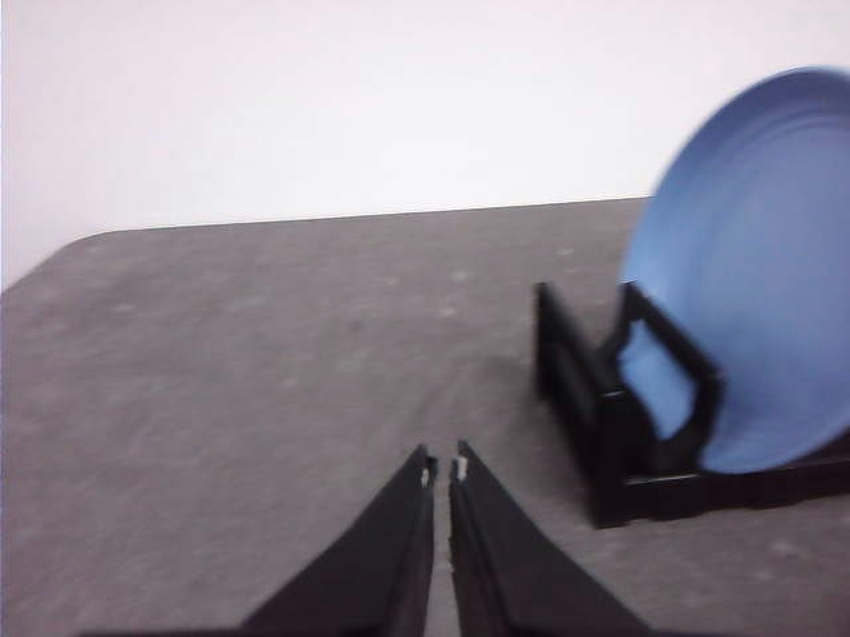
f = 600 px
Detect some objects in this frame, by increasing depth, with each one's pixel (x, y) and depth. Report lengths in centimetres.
- black dish rack: [628, 473]; 28.8 cm
- blue plate: [744, 240]; 33.9 cm

